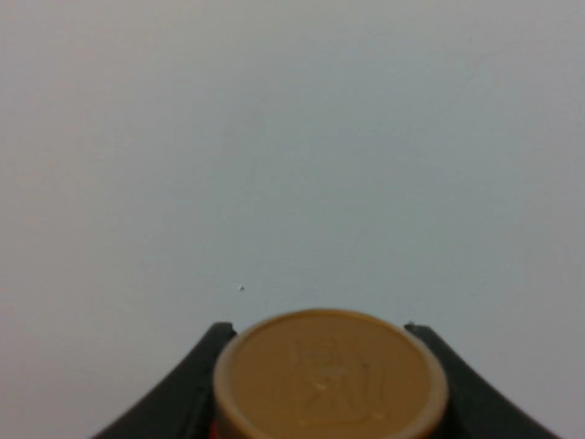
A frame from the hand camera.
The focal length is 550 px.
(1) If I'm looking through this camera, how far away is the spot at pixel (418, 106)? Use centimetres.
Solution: That's 24.4 centimetres.
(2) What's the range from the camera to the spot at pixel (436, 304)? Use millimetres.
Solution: The depth is 275 millimetres.
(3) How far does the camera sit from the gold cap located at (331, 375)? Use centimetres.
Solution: It's roughly 8.1 centimetres from the lens.
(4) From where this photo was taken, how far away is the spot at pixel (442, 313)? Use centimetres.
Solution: That's 27.7 centimetres.
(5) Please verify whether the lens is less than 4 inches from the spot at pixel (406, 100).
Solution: no
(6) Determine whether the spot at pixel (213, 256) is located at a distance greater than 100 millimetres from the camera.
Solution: yes
